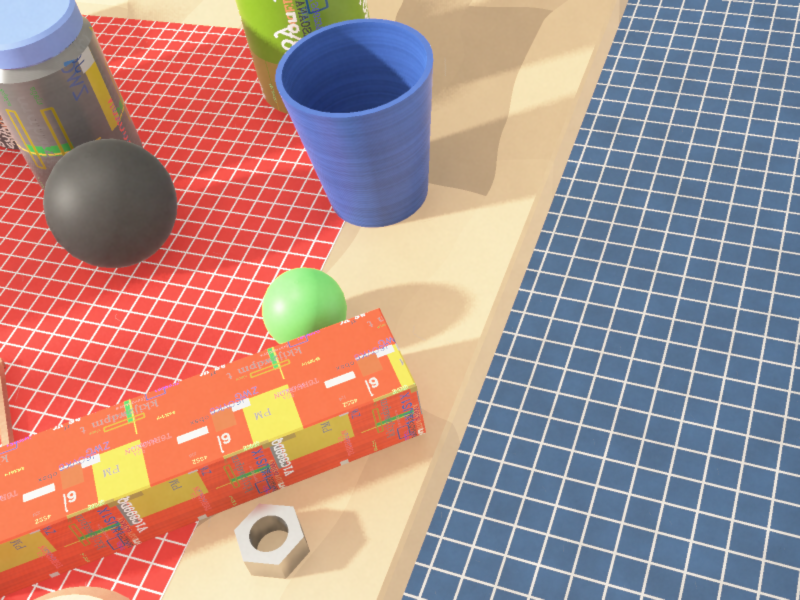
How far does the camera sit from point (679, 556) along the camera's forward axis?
3.793ft

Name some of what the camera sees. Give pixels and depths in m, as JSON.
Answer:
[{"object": "nut", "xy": [261, 527], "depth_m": 0.407}, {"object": "cup", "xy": [371, 143], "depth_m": 0.465}]

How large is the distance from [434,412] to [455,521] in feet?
2.674

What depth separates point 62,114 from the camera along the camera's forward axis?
0.515 meters

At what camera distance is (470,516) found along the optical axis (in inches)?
48.19

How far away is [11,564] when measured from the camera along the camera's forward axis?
395mm

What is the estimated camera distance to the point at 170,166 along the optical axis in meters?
0.575

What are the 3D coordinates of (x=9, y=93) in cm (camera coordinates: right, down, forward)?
(-20.0, -10.6, 50.2)

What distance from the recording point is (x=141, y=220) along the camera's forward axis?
1.596 ft

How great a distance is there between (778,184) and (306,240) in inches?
46.96

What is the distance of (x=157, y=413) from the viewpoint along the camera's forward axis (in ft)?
1.356

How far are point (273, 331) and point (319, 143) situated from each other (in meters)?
0.094

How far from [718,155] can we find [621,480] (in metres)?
0.622

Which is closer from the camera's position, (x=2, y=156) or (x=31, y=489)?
(x=31, y=489)

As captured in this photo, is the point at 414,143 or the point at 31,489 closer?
the point at 31,489

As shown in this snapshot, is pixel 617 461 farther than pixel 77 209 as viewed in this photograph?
Yes

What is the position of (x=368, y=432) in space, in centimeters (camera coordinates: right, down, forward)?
(-1.3, 5.6, 41.8)

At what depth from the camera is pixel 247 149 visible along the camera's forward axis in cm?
57.6
